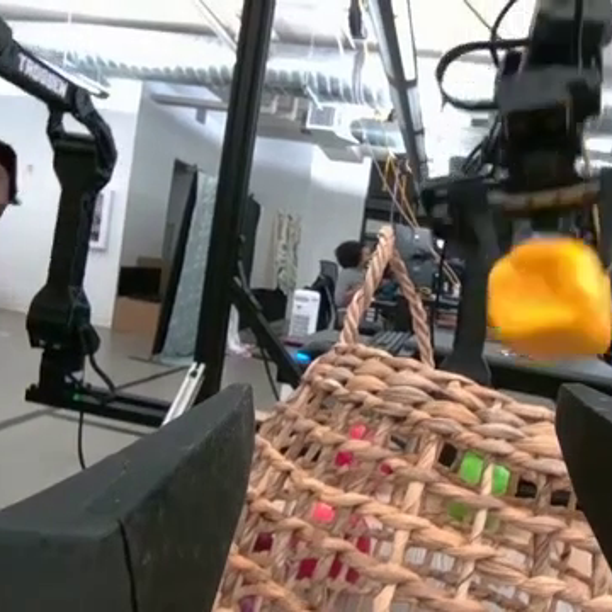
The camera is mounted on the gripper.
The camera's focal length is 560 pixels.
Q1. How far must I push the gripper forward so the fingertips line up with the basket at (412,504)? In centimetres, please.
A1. 7.5

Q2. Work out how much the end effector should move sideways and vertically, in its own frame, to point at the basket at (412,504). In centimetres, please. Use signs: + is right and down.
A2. [0.9, 8.7]

